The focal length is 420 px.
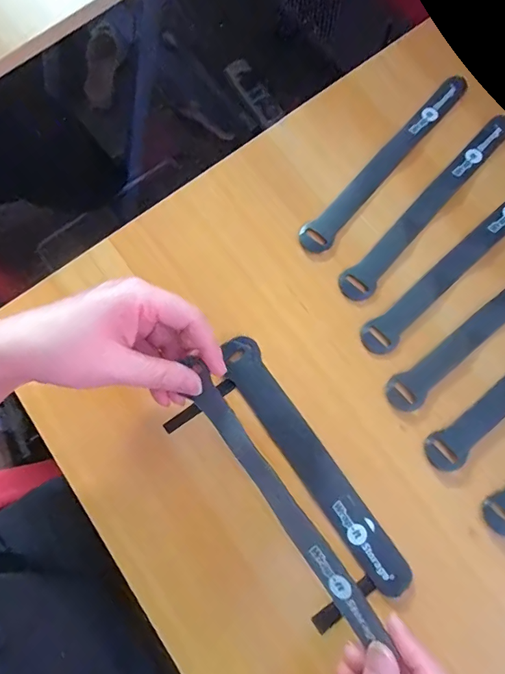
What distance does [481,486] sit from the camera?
0.953 feet

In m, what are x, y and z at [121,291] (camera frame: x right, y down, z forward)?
(-0.074, -0.025, 0.236)

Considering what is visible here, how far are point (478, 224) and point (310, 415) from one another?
0.21m

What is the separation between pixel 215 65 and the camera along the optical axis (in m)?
1.03

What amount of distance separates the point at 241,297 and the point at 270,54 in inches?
38.73

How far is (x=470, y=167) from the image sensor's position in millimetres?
356

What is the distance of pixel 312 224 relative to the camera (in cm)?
34.1

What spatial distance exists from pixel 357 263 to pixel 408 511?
0.18 meters

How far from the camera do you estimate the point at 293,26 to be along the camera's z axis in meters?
1.01

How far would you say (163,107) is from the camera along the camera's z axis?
1065 millimetres

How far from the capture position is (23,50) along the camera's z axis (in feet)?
1.16

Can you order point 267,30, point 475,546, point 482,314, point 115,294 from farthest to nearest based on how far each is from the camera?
point 267,30, point 482,314, point 475,546, point 115,294

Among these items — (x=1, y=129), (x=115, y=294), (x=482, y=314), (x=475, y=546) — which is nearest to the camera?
(x=115, y=294)

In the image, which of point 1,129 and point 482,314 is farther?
point 1,129

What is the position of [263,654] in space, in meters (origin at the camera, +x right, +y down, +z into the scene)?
(0.007, 0.203, 0.269)

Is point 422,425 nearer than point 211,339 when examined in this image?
No

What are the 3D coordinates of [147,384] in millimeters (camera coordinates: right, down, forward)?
(-63, 28, 250)

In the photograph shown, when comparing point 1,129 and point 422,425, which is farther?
point 1,129

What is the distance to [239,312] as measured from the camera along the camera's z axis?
328 mm

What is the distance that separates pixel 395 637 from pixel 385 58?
0.44 meters

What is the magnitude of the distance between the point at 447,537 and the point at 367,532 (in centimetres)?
5.5

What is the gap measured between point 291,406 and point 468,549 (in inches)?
5.91

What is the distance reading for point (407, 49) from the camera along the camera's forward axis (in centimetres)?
38.5
